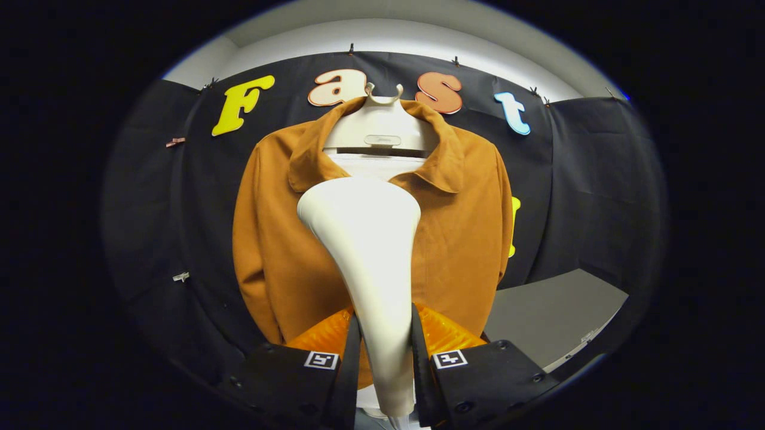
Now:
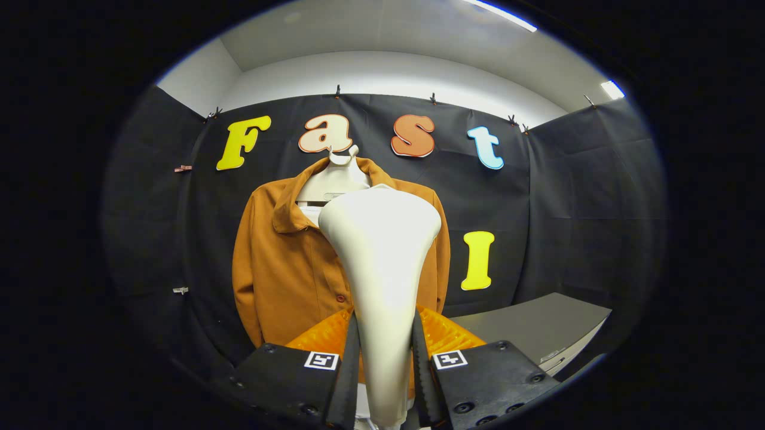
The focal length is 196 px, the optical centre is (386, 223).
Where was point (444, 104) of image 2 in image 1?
[468, 67]
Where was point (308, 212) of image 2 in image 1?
[340, 161]
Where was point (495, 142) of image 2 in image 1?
[521, 109]
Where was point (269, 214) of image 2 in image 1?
[283, 168]
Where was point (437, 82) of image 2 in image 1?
[458, 50]
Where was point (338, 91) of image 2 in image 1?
[352, 48]
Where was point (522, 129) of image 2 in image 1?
[544, 101]
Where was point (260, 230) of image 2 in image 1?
[270, 191]
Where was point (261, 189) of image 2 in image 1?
[269, 137]
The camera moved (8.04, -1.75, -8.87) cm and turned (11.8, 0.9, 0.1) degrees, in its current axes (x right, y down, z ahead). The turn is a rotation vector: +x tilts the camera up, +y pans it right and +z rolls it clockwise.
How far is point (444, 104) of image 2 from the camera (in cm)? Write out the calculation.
Same point in image 1: (468, 67)
Lens distortion: too large to triangulate
Estimated depth ≈ 86.8 cm
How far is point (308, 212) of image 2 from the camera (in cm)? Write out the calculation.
Same point in image 1: (340, 161)
Lens distortion: too large to triangulate
Estimated depth ≈ 32.4 cm
